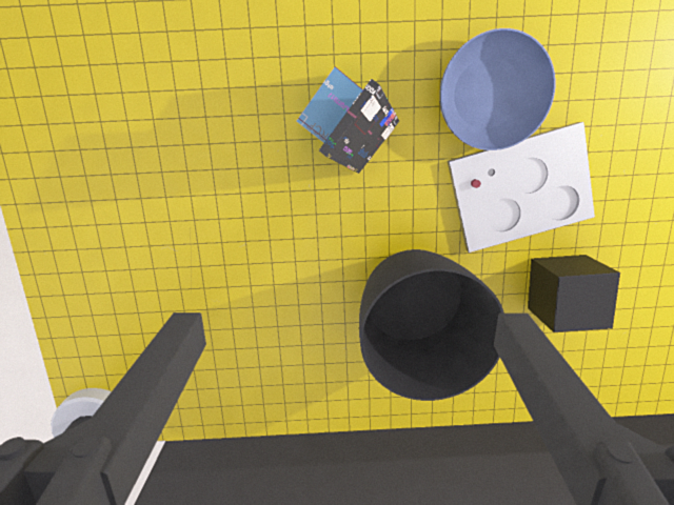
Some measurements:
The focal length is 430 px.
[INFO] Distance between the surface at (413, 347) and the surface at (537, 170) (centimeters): 23
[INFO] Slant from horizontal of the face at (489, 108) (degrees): 0
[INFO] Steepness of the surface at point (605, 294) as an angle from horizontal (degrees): 0
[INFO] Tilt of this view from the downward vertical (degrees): 17
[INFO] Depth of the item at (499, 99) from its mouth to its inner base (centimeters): 3
